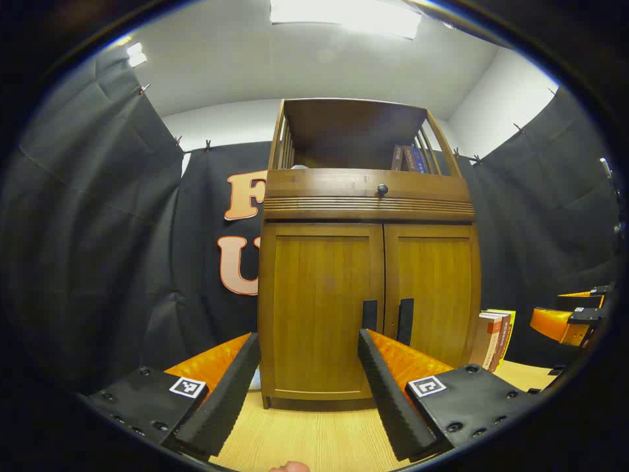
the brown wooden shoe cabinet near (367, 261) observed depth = 46.4 cm
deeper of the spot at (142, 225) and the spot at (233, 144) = the spot at (233, 144)
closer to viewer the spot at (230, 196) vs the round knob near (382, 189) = the round knob near (382, 189)
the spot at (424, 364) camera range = 8.5 cm
